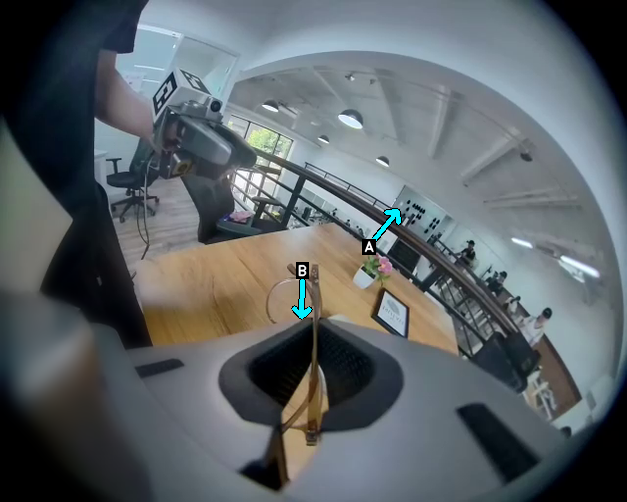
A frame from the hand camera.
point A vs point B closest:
point B
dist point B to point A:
21 ft
